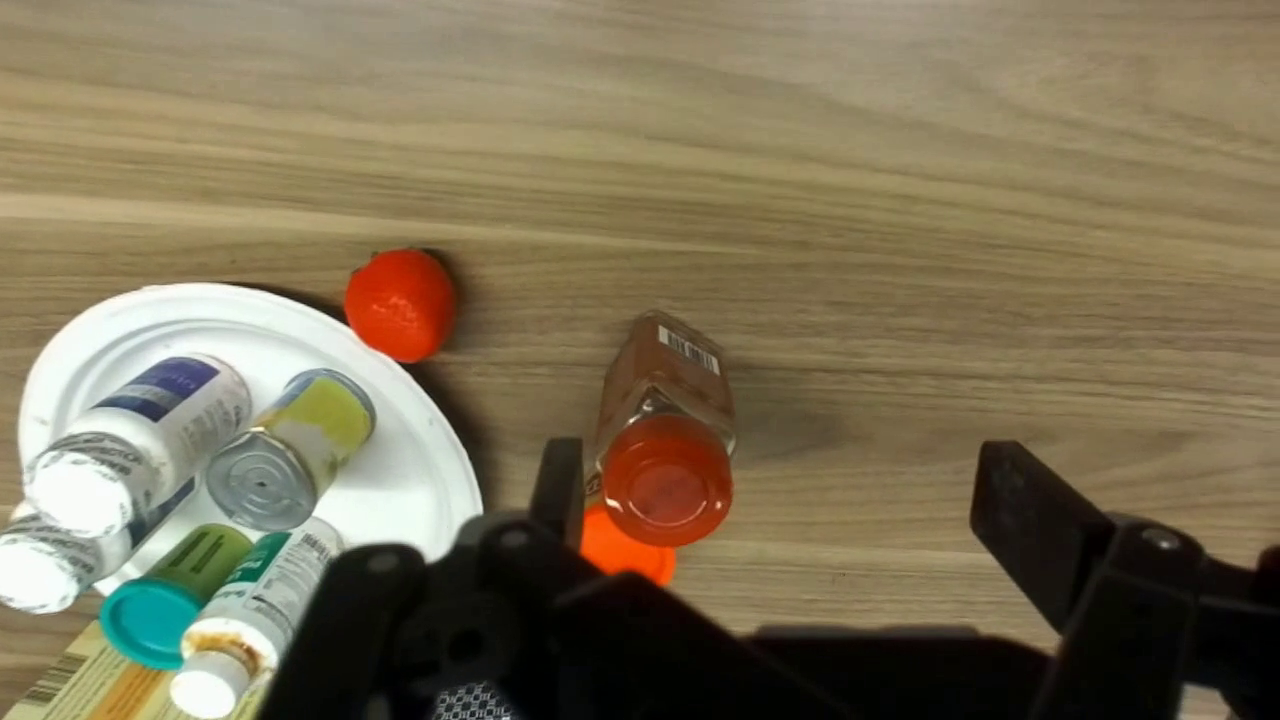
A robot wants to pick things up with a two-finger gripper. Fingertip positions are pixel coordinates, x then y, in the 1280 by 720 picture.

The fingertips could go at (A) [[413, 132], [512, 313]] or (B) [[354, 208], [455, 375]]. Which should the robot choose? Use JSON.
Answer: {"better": "B", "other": "misses"}

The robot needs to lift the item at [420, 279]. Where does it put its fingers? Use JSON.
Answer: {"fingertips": [[350, 240], [469, 347]]}

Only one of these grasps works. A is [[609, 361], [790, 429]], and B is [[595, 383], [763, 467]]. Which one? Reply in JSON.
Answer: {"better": "B", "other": "slips"}

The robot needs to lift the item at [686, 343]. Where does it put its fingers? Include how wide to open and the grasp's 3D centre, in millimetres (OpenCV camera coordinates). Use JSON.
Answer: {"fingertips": [[588, 405], [738, 490]], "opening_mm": 66, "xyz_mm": [8, 31, 268]}

